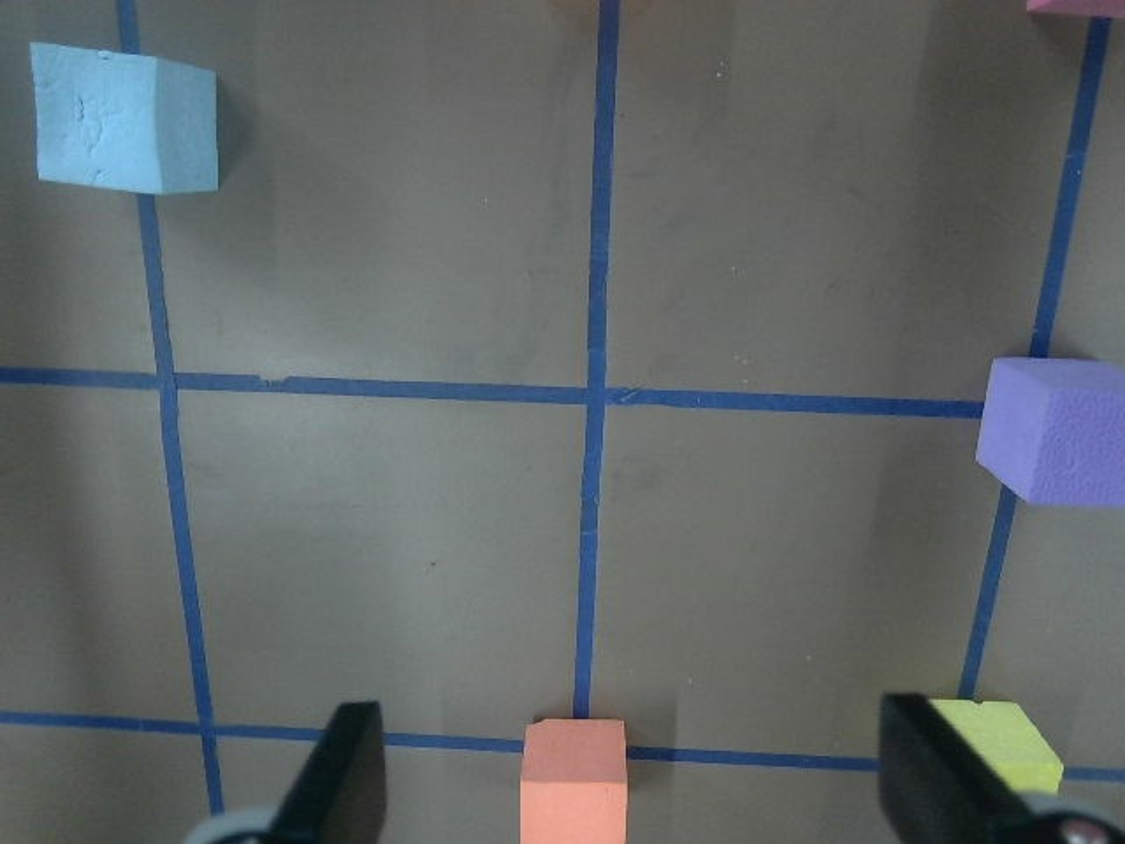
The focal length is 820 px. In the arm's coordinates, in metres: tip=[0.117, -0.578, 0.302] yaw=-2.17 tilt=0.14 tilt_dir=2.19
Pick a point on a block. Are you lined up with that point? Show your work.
Block: pixel (123, 122)
Spot straight below the gripper: (613, 396)
Error right in the picture ≈ -0.222 m
Error up in the picture ≈ 0.144 m
Picture right, in the arm's axes = (cos(yaw), sin(yaw)) = (cos(-2.17), sin(-2.17)) = (-0.564, -0.826)
Picture up, in the arm's axes = (-sin(yaw), cos(yaw)) = (0.826, -0.564)
Move = error right · picture right + error up · picture up = -0.222 · (-0.564, -0.826) + 0.144 · (0.826, -0.564) = (0.244, 0.102) m
New position = tip + move = (0.117, -0.578) + (0.244, 0.102) = (0.361, -0.476) m
Distance to move = √(0.244² + 0.102²) = 0.264 m
Lined up (within 0.02 m)? 0.264 ≥ 0.02, so no
